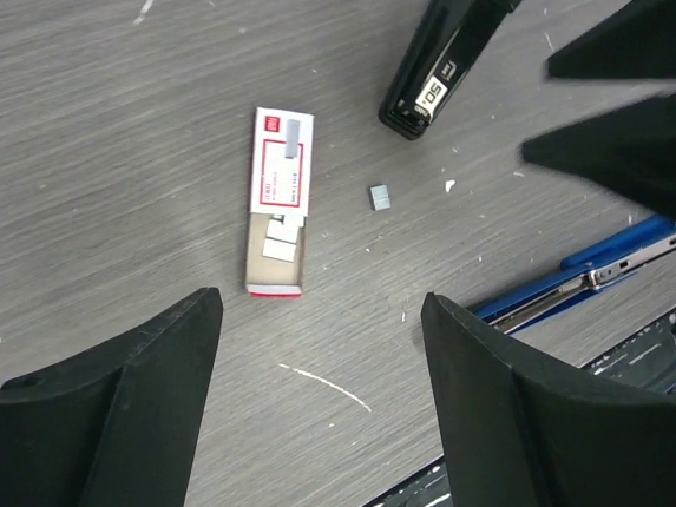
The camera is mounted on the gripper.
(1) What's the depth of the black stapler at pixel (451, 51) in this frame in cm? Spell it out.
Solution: twenty-nine centimetres
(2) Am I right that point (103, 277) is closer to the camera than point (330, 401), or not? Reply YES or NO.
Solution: YES
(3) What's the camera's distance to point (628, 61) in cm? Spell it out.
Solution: twenty centimetres
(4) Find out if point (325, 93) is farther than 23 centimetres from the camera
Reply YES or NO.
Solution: YES
